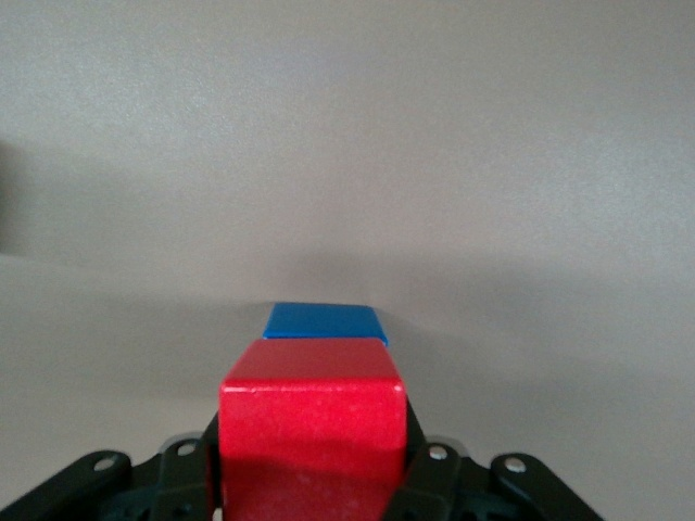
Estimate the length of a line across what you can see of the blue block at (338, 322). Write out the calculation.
Real size: about 4.9 cm
Opposite edges: (268, 319), (380, 325)
Apparent size = sqrt((380 - 268)^2 + (325 - 319)^2) = 112 px
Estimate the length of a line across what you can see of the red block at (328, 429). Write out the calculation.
Real size: about 5.2 cm
Opposite edges: (219, 429), (405, 429)
Apparent size = 405 - 219 = 186 px
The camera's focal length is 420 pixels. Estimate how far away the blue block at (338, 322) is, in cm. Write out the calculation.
Distance from the camera = focal length * real size / apparent size = 420 * 4.9 / 112 = 18.4 cm
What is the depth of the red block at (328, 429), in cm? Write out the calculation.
Distance from the camera = focal length * real size / apparent size = 420 * 5.2 / 186 = 11.7 cm
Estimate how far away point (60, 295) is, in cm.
20.3
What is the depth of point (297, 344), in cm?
15.4
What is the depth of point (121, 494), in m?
0.104
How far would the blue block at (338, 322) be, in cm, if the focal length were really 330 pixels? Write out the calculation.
Distance from the camera = focal length * real size / apparent size = 330 * 4.9 / 112 = 14.4 cm
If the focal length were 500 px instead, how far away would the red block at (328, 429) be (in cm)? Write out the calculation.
Distance from the camera = focal length * real size / apparent size = 500 * 5.2 / 186 = 14.0 cm
